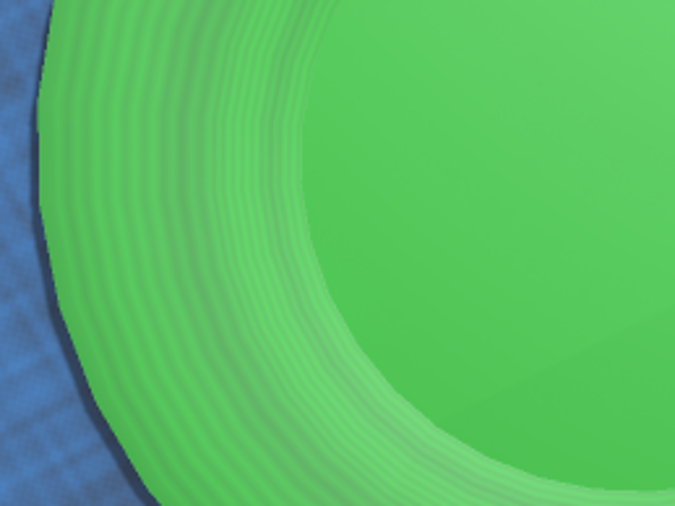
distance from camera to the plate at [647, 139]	34.0 cm
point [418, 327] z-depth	35.6 cm
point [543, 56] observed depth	33.9 cm
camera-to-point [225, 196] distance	34.9 cm
